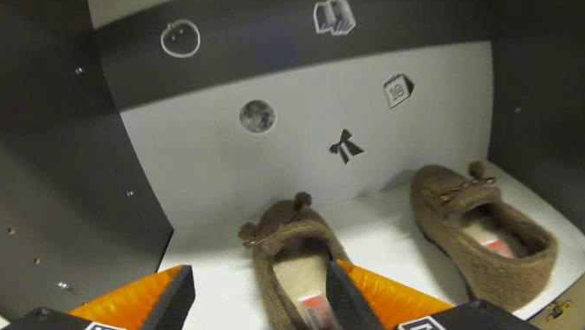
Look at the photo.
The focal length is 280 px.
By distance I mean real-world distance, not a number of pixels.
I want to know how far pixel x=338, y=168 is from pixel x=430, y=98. About 161 millimeters.
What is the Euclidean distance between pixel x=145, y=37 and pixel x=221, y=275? About 312 millimeters.
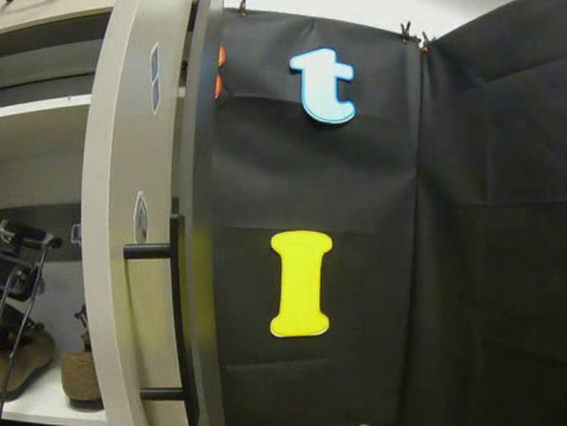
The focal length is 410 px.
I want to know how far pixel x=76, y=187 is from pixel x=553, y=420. About 1135 millimeters.
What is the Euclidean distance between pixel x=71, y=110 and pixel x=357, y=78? About 976 millimeters.
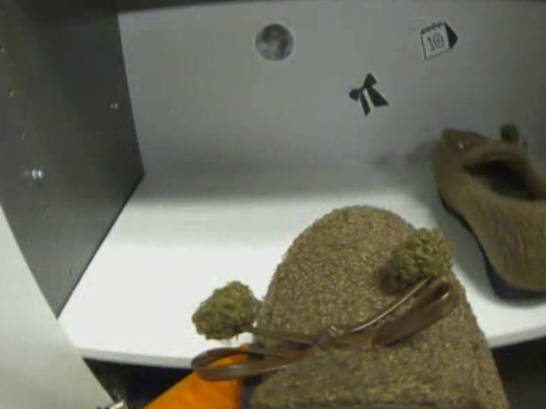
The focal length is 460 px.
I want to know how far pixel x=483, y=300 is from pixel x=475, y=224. About 66 millimeters.
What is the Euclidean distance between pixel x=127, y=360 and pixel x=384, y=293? About 217 millimeters.
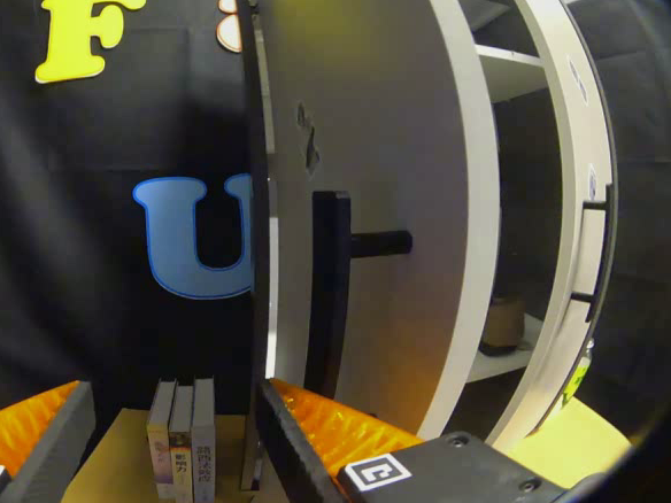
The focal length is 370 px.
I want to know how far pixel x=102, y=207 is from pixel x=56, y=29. About 566 millimeters.
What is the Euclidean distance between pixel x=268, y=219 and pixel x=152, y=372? About 733 millimeters.
